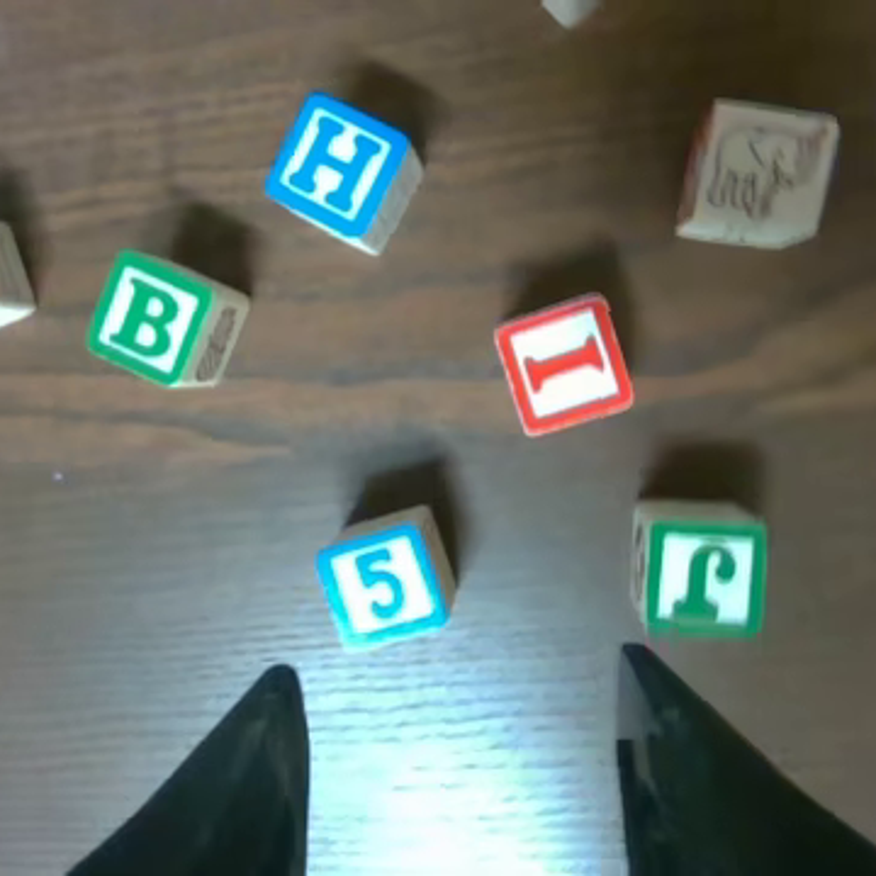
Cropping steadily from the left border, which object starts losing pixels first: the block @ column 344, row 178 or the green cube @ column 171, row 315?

the green cube

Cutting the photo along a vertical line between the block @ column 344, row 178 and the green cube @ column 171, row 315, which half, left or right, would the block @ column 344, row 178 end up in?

right

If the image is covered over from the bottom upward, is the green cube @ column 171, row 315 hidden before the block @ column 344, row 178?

yes

